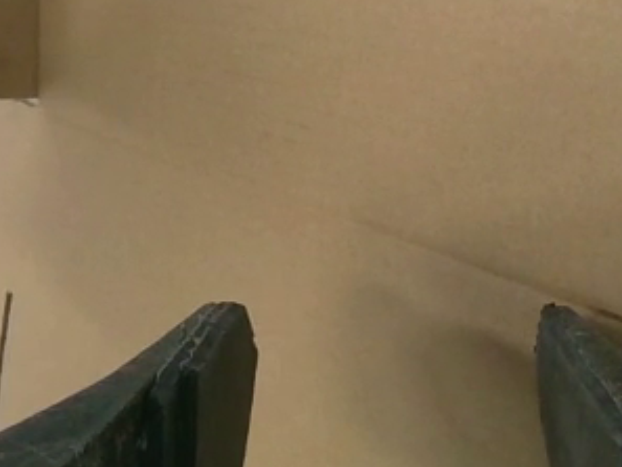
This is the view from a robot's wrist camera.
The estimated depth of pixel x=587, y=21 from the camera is 0.148 metres.
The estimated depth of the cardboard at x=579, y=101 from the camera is 0.149 metres.
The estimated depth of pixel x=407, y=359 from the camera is 0.177 metres.
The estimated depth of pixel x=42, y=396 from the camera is 0.287 metres.
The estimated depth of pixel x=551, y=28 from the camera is 0.153 metres.
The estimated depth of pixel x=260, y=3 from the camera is 0.213 metres.
